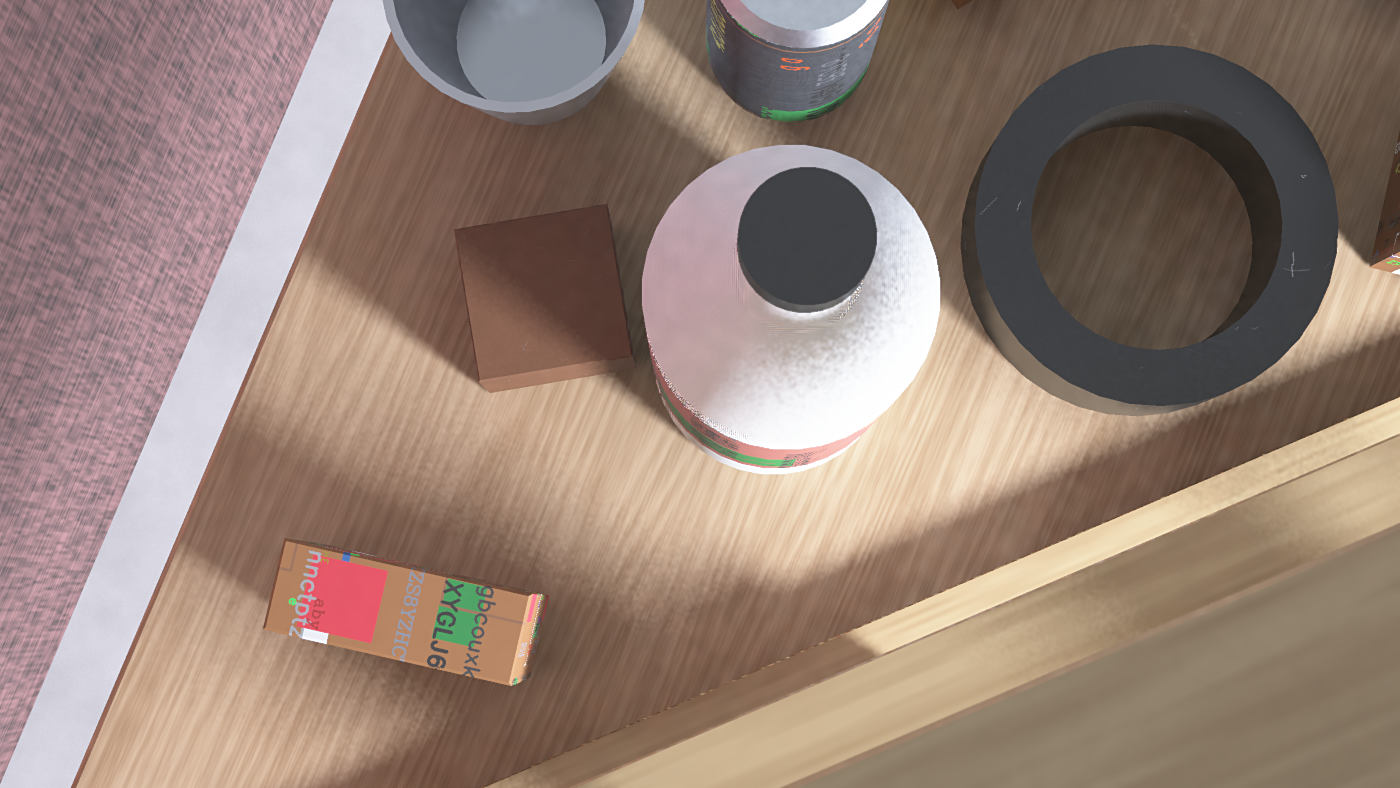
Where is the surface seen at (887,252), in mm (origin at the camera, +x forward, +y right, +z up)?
(708, 45, 34)

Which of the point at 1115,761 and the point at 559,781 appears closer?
the point at 1115,761

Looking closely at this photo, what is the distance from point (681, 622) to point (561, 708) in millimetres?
46

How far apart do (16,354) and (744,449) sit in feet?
2.449

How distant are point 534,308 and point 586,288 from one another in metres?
0.017

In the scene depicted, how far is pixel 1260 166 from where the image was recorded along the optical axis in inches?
35.06

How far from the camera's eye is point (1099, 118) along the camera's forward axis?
2.952ft

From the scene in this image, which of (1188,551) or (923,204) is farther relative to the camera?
(923,204)

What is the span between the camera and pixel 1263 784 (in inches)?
14.59

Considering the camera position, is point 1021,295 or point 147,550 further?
point 147,550

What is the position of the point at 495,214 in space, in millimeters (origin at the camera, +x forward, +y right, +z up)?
(931, -65, 57)

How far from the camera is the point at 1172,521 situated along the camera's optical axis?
911mm

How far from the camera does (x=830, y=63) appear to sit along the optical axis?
32.84 inches

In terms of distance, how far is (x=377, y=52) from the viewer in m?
1.867

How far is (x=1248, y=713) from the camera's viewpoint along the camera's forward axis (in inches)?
14.62

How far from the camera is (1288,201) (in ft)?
2.896

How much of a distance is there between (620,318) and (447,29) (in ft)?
0.371
